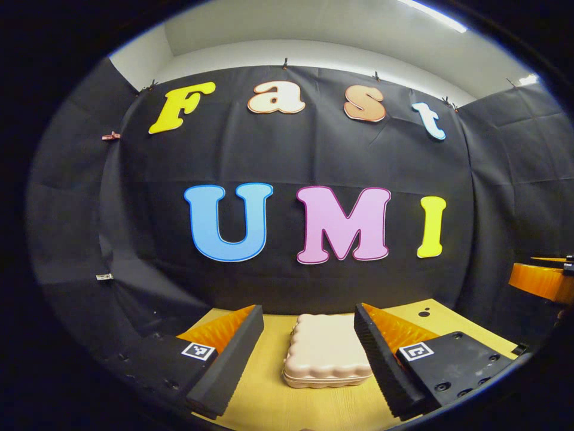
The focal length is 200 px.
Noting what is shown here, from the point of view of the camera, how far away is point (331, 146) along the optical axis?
2.284 feet

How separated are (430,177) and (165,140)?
4.000 ft

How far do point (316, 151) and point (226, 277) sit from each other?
65.8 cm

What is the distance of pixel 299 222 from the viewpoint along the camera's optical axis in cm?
68.5

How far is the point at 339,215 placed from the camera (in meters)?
0.678

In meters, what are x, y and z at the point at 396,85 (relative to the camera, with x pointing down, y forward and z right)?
(-0.862, 0.721, 0.581)

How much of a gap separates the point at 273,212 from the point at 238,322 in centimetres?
57.4

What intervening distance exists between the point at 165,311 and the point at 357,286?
913 mm

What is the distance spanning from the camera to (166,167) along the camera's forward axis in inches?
26.71

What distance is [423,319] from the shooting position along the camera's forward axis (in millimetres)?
573

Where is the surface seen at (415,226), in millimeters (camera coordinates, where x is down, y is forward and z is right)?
(51, 684, 537)

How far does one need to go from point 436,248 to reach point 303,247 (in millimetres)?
629

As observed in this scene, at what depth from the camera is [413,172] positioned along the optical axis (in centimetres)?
69.5

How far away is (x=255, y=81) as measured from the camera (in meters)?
0.706

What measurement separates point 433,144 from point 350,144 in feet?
1.586

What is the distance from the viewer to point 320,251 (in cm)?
67.9

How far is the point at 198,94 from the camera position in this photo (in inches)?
26.87

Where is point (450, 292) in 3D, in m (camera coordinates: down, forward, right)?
(0.487, 0.694, 0.881)
